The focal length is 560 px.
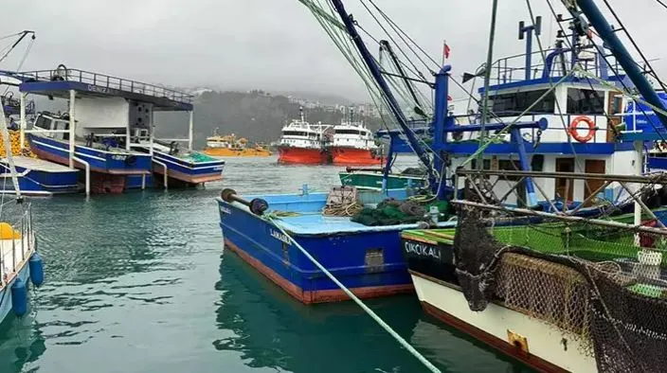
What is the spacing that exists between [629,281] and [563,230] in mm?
2947

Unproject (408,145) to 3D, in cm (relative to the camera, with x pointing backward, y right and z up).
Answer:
(-1593, 213, 116)

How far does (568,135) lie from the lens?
11805 millimetres

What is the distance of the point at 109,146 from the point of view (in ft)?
111

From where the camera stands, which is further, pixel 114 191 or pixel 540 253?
pixel 114 191

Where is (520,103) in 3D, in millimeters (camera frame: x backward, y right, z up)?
(-15250, 5057, 2241)

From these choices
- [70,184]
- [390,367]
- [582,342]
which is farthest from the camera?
[70,184]

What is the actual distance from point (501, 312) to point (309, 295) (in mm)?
3612

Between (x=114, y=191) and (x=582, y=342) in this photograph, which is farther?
(x=114, y=191)

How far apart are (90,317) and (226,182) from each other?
34.7m

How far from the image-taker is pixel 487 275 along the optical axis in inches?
296

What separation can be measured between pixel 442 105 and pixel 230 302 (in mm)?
7204

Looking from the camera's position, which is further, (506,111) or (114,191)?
(114,191)

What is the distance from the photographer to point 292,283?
34.4 feet

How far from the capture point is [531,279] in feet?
22.8

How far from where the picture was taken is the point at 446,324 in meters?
9.10

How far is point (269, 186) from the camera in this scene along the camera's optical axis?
40.2 meters

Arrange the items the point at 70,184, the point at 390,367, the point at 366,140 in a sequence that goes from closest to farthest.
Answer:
the point at 390,367 → the point at 70,184 → the point at 366,140

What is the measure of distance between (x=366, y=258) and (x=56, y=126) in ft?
101

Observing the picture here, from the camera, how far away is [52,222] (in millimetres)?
20516

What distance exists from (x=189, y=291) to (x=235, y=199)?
2.76 meters

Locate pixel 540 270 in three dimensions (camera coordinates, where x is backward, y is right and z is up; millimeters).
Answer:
(-6770, 2484, -1006)

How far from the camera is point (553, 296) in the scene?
6625 millimetres
